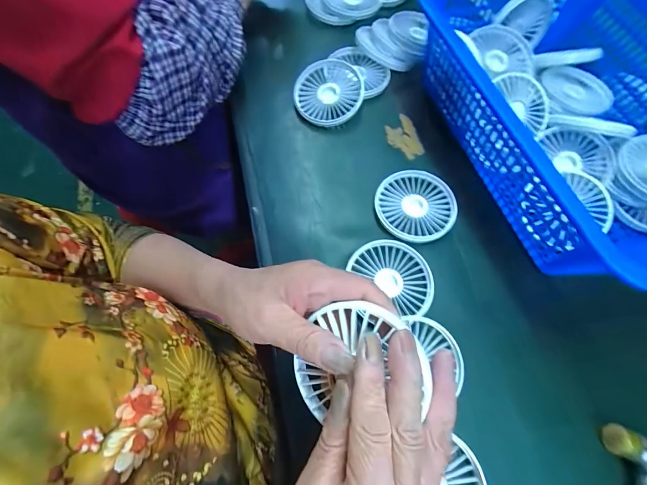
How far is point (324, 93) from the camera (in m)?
0.42
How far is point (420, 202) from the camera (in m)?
0.36
